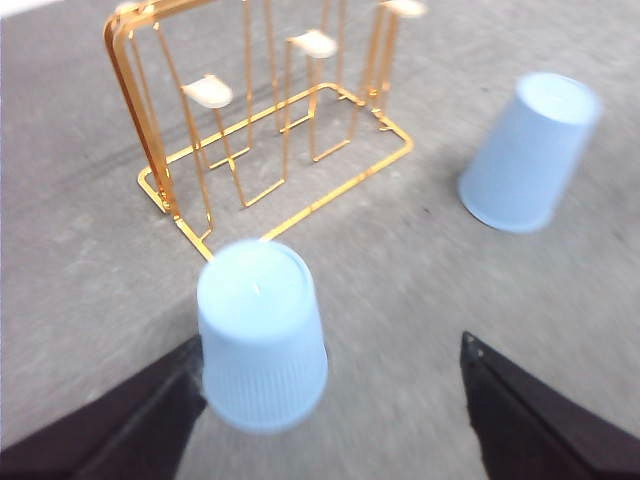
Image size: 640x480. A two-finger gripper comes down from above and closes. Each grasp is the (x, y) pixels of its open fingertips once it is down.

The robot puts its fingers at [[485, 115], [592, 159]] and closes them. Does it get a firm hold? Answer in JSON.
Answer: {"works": true}

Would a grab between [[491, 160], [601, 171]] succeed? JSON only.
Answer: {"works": false, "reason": "slips"}

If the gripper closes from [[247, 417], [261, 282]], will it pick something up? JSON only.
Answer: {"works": false, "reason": "finger_hits_object"}

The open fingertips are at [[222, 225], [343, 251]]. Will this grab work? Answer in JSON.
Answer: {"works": false, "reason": "misses"}

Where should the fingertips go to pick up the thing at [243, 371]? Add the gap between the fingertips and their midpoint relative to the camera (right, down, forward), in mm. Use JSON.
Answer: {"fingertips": [[186, 342], [334, 314]], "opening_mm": 79, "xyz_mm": [-38, 47, 243]}

